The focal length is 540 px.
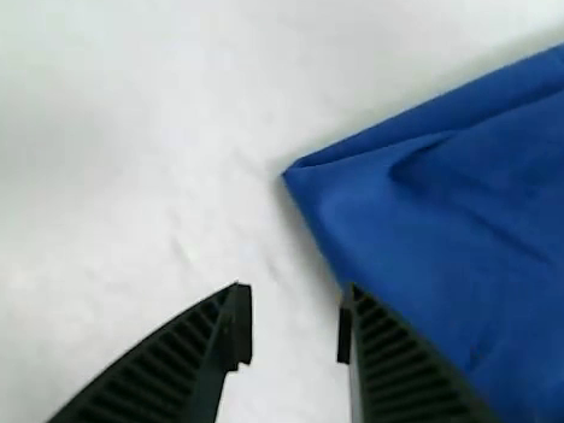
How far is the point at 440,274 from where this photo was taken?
21.7 centimetres

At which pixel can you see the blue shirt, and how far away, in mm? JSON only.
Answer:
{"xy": [494, 225], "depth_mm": 215}

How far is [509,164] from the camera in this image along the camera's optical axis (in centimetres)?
20.4

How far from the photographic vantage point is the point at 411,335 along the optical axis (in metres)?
0.109

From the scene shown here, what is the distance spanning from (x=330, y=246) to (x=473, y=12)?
10.0 cm

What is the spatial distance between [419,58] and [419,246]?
0.234 feet

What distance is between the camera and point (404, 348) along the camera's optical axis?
10.5 centimetres

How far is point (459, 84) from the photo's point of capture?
8.17 inches

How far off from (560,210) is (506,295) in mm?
39

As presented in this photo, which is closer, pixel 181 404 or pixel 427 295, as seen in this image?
pixel 181 404

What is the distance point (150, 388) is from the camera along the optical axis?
0.312 feet

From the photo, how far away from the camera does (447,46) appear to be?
20.4 cm

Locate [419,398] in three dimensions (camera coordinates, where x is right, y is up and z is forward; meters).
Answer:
(0.023, -0.032, 0.092)

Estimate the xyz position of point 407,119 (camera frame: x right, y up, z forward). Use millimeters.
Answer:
(47, 34, 204)

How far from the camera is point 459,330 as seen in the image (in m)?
0.221

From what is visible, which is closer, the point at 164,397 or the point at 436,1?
the point at 164,397

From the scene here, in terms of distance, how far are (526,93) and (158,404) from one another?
0.568 ft
